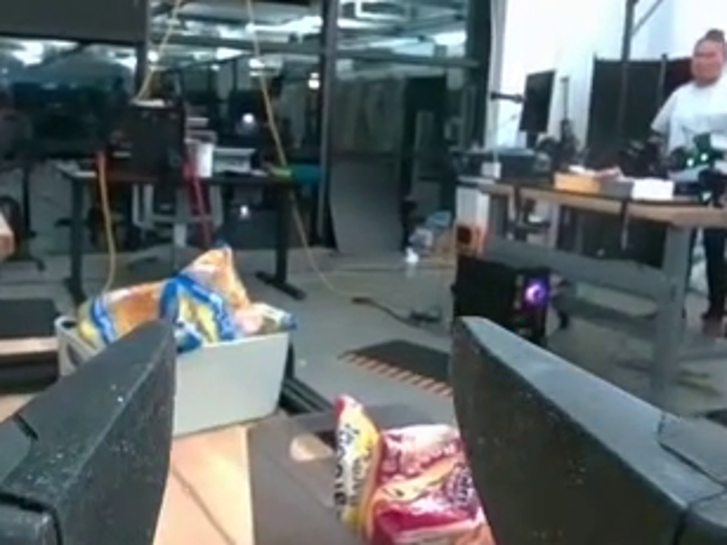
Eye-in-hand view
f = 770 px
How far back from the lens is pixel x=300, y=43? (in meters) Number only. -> 5.06
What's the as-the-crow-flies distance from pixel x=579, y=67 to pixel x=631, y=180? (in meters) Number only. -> 1.99
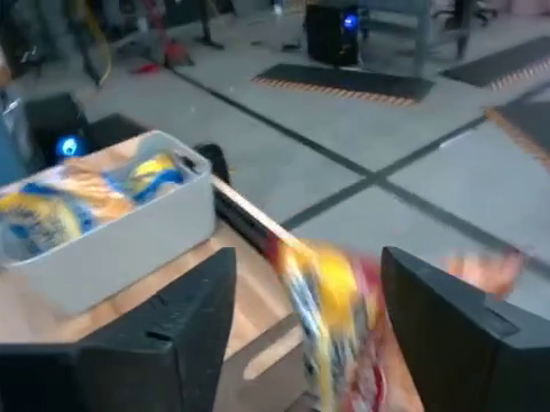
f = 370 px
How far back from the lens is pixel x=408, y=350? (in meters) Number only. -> 0.09
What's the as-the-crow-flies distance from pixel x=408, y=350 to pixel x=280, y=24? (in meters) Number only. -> 4.44
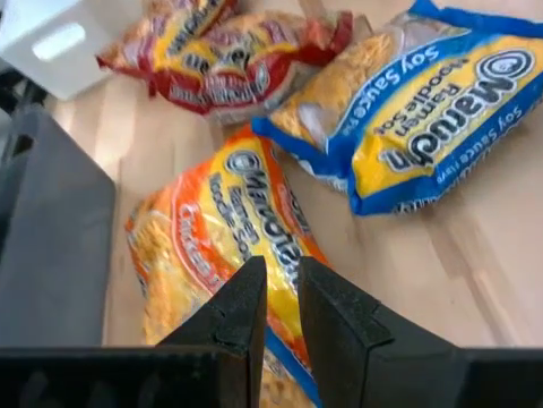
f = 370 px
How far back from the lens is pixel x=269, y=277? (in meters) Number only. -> 0.19
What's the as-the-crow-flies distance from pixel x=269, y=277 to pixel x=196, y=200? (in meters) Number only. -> 0.07
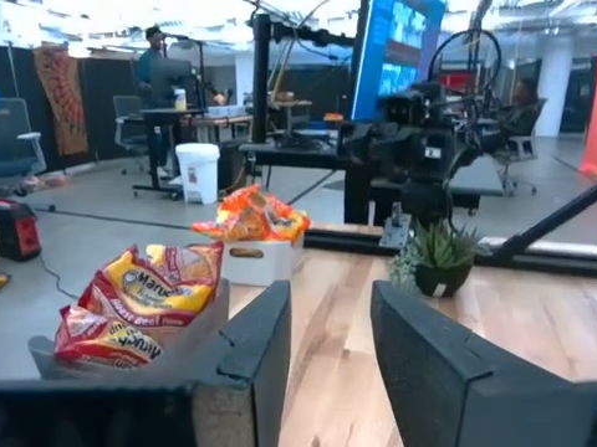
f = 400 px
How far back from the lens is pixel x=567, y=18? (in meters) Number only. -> 4.74
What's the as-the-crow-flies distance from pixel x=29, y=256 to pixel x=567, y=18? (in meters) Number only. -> 6.07
